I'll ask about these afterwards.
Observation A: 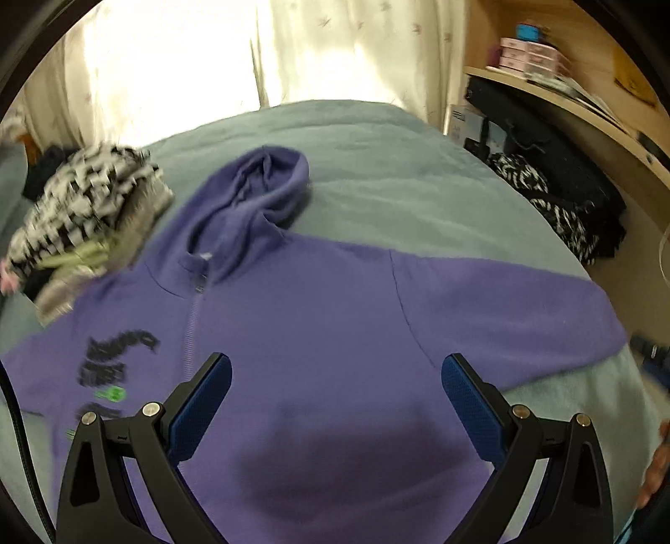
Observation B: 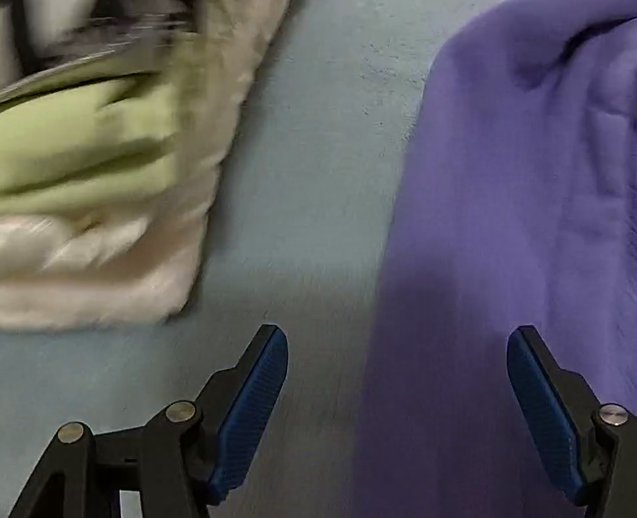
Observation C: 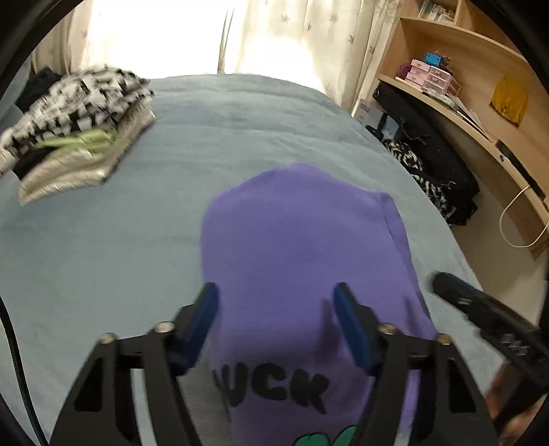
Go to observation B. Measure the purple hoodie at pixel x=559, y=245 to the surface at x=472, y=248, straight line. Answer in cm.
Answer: About 3.7cm
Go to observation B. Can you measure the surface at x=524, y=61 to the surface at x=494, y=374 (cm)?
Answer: About 12.8cm
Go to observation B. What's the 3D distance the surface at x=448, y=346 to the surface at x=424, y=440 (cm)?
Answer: About 3.3cm
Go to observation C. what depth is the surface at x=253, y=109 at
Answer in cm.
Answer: About 57.3cm
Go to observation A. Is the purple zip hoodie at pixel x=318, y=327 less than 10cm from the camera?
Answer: Nope
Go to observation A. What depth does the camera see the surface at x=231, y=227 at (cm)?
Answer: About 29.7cm
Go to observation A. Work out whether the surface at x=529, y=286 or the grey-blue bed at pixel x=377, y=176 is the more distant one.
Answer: The grey-blue bed at pixel x=377, y=176
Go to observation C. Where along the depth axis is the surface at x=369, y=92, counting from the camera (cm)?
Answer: About 99.4cm
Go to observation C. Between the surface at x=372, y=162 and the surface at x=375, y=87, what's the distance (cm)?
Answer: About 83.3cm
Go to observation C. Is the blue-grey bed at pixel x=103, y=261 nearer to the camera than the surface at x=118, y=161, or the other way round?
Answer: The blue-grey bed at pixel x=103, y=261
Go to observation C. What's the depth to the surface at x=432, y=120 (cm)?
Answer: About 74.6cm
